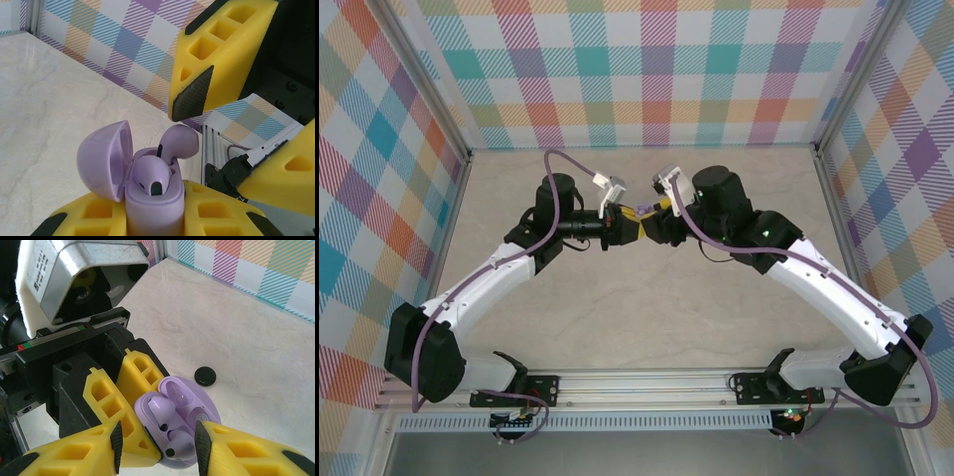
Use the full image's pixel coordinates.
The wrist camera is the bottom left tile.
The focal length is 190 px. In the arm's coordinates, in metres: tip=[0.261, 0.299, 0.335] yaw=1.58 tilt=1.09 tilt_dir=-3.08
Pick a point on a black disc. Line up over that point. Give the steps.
Black disc: at (205, 376)
Where the gripper would land: (161, 438)
Offset right in the image: about 0.079 m
Offset up in the image: about 0.200 m
Image right, in the arm's axes = (cos(yaw), sin(yaw)) = (cos(1.58), sin(1.58)) = (-0.009, 1.000)
Image up, in the arm's axes = (-sin(yaw), cos(yaw)) = (-1.000, -0.009)
Move = offset right * image right + offset up * image up = 0.079 * (-0.009, 1.000) + 0.200 * (-1.000, -0.009) = (-0.201, 0.077) m
New position = tip + move = (0.261, 0.299) + (-0.201, 0.077) = (0.060, 0.376) m
Length of the move = sqrt((-0.201)^2 + 0.077^2) = 0.215 m
Already lined up (within 0.02 m)? 0.215 >= 0.02, so no
